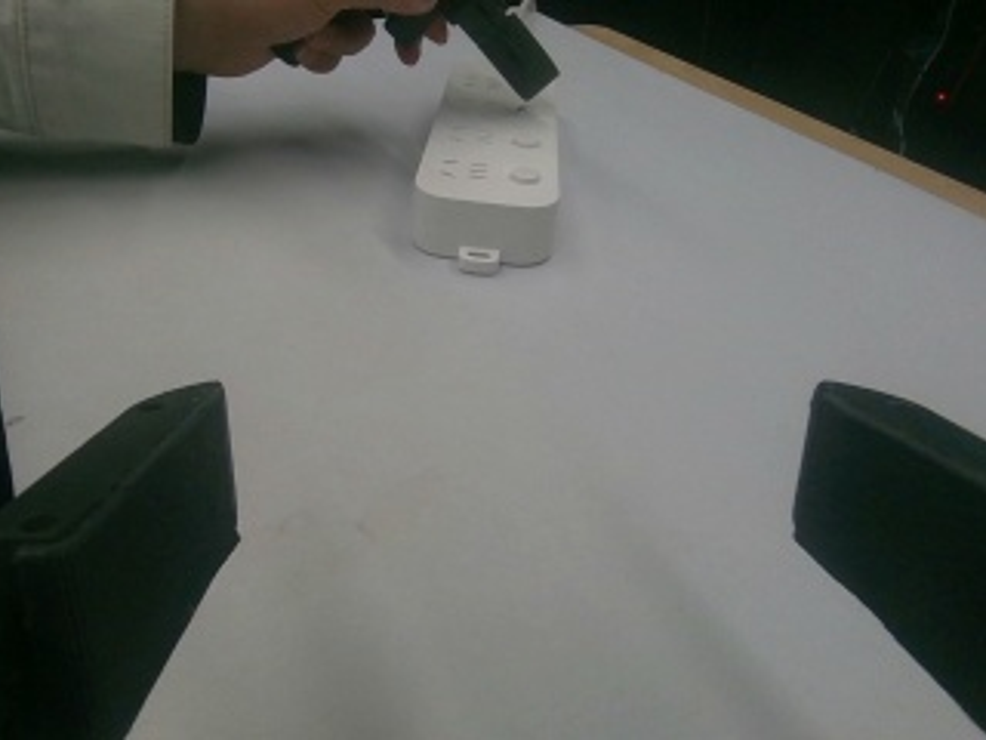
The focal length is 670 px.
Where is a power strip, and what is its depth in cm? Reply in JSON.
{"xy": [485, 195], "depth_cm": 29.6}
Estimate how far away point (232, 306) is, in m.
0.271
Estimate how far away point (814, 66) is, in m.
1.841
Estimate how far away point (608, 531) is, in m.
0.203
